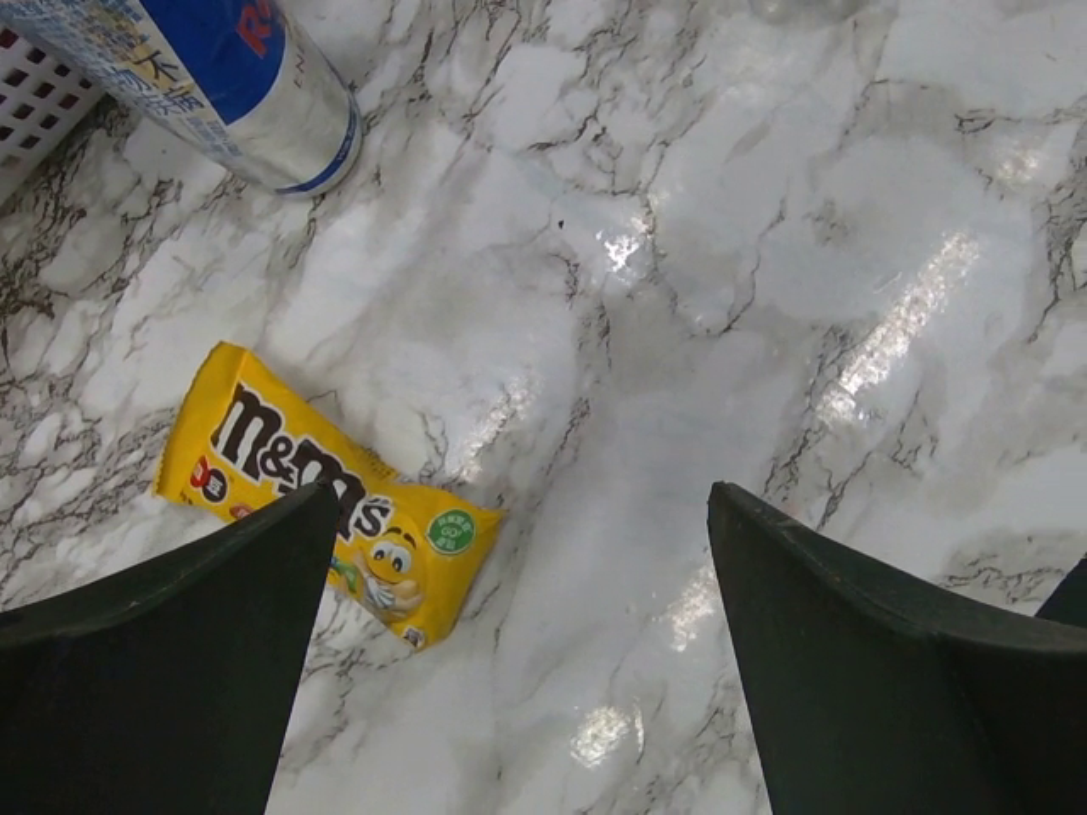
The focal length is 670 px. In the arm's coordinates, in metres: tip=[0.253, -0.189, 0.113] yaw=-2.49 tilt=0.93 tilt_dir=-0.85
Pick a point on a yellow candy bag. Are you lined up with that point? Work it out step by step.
Yellow candy bag: pixel (247, 442)
Going straight down, the gripper lands at: (556, 479)
Gap right in the picture ≈ -0.107 m
Gap up in the picture ≈ 0.013 m
Picture right, in the arm's axes = (cos(yaw), sin(yaw)) = (cos(-2.49), sin(-2.49)) = (-0.795, -0.606)
Picture up, in the arm's axes = (-sin(yaw), cos(yaw)) = (0.606, -0.795)
Move = gap right · picture right + gap up · picture up = -0.107 · (-0.795, -0.606) + 0.013 · (0.606, -0.795) = (0.093, 0.055) m
New position = tip + move = (0.253, -0.189) + (0.093, 0.055) = (0.346, -0.134) m
Length of the move = √(0.093² + 0.055²) = 0.108 m
Lined up (within 0.02 m)? 0.108 ≥ 0.02, so no
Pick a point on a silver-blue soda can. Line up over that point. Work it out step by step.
Silver-blue soda can: pixel (225, 72)
Going straight down, the gripper lands at: (556, 479)
Gap right in the picture ≈ -0.079 m
Gap up in the picture ≈ 0.109 m
Picture right, in the arm's axes = (cos(yaw), sin(yaw)) = (cos(-2.49), sin(-2.49)) = (-0.795, -0.606)
Picture up, in the arm's axes = (-sin(yaw), cos(yaw)) = (0.606, -0.795)
Move = gap right · picture right + gap up · picture up = -0.079 · (-0.795, -0.606) + 0.109 · (0.606, -0.795) = (0.129, -0.039) m
New position = tip + move = (0.253, -0.189) + (0.129, -0.039) = (0.382, -0.228) m
Length of the move = √(0.129² + (-0.039)²) = 0.135 m
Lined up before moving (within 0.02 m)? 0.135 ≥ 0.02, so no
